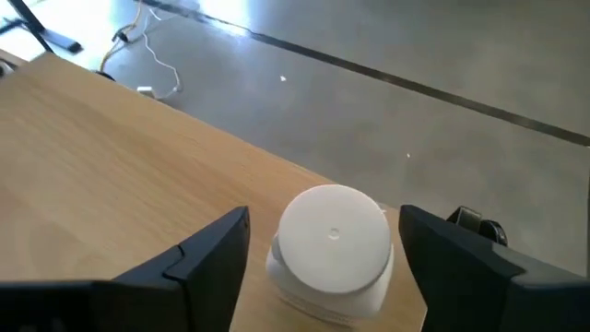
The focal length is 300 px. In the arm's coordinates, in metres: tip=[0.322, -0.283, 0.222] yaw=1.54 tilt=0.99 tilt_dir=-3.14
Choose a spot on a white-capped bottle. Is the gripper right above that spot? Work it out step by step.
White-capped bottle: at (333, 242)
Spot straight below the gripper: (329, 216)
Error right in the picture ≈ 0.000 m
Error up in the picture ≈ -0.011 m
Picture right, in the arm's axes = (cos(yaw), sin(yaw)) = (cos(1.54), sin(1.54)) = (0.031, 1.000)
Picture up, in the arm's axes = (-sin(yaw), cos(yaw)) = (-1.000, 0.031)
Move = error right × picture right + error up × picture up = 0.000 × (0.031, 1.000) + (-0.011) × (-1.000, 0.031) = (0.011, 0.000) m
Target = tip + move = (0.322, -0.283) + (0.011, 0.000) = (0.333, -0.283) m
Length of the move = √(0.011² + 0.000²) = 0.011 m
Lined up (within 0.02 m)? 0.011 < 0.02, so yes
